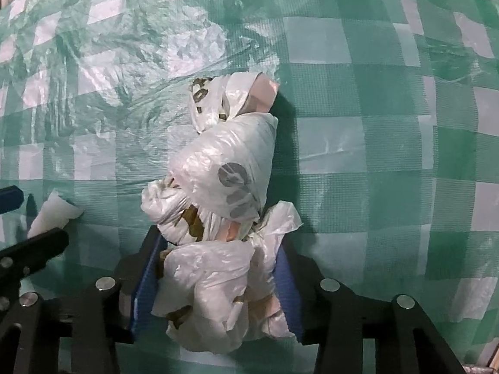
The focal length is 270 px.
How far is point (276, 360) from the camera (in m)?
0.127
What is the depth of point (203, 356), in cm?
13.8
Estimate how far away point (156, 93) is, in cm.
15.1
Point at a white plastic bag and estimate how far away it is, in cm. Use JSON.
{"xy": [224, 169], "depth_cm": 9.7}
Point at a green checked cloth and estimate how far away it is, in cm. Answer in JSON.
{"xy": [411, 158], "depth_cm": 11.5}
